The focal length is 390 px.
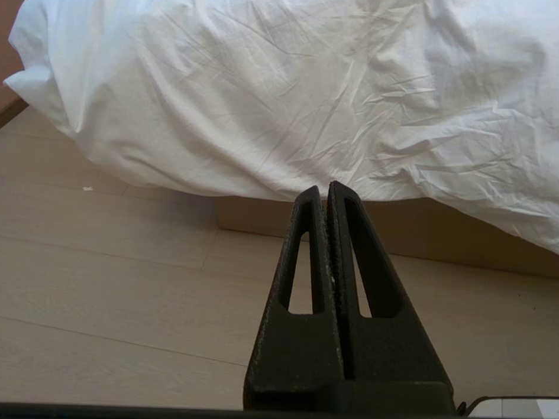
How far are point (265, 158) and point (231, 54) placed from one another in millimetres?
152

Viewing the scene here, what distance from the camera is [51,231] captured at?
1010 millimetres

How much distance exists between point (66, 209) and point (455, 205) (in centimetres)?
97.4

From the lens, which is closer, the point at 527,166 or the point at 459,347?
the point at 527,166

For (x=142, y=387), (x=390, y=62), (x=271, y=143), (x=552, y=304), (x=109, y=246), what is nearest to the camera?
(x=390, y=62)

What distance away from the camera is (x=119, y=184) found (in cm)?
112.0

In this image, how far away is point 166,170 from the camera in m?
0.647

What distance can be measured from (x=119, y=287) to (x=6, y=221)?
420 mm

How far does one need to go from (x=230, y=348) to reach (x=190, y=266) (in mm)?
231

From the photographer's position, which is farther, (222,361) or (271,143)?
(222,361)

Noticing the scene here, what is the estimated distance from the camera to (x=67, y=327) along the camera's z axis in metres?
0.820

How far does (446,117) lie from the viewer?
0.506m

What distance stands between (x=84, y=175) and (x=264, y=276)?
649 millimetres

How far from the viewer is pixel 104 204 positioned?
1.066 m

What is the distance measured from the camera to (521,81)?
44.5 centimetres

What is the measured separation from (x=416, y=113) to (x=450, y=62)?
0.076 m

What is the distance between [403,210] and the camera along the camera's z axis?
803 mm

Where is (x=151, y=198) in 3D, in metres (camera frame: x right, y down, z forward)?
(-0.352, -0.030, 1.076)

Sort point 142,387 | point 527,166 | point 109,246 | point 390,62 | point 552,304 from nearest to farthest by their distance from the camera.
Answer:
point 527,166, point 390,62, point 142,387, point 552,304, point 109,246

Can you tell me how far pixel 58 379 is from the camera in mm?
744

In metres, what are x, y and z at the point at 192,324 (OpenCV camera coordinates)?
(-0.182, 0.241, 0.811)

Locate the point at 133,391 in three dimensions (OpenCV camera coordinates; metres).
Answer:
(-0.271, 0.339, 0.720)
